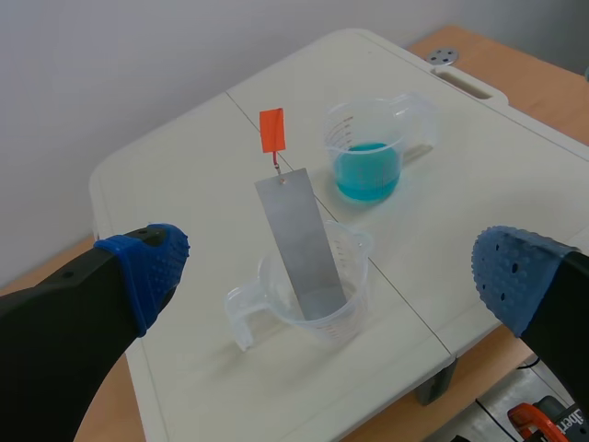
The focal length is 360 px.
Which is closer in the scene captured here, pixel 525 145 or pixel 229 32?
pixel 525 145

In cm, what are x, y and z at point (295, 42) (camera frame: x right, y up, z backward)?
(-0.2, 41.2, -80.1)

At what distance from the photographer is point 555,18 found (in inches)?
45.80

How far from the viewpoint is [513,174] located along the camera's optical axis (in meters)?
0.407

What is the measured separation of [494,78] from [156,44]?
658 millimetres

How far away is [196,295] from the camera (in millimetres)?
416

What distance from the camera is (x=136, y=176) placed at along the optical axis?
56.9 cm

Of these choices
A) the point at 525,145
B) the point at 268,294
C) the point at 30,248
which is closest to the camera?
the point at 268,294

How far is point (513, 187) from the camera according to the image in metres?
0.397

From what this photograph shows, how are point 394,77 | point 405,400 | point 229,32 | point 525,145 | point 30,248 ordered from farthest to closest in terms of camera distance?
1. point 30,248
2. point 229,32
3. point 394,77
4. point 405,400
5. point 525,145

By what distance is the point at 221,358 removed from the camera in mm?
367

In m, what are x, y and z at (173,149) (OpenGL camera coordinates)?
(-0.201, 0.128, -0.588)

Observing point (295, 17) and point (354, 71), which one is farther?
point (295, 17)

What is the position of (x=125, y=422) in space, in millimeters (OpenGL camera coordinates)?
(-276, -313, -577)

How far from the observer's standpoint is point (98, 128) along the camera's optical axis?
721 millimetres

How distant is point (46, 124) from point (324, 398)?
0.696 m

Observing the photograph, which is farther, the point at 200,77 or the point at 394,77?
the point at 200,77

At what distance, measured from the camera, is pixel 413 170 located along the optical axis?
44.4 cm

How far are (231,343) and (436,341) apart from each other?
201 mm

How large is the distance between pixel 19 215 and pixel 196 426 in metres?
0.674

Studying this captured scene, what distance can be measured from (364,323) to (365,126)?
0.237 metres

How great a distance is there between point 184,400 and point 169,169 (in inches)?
13.55

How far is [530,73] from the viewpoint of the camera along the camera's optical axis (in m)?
0.690
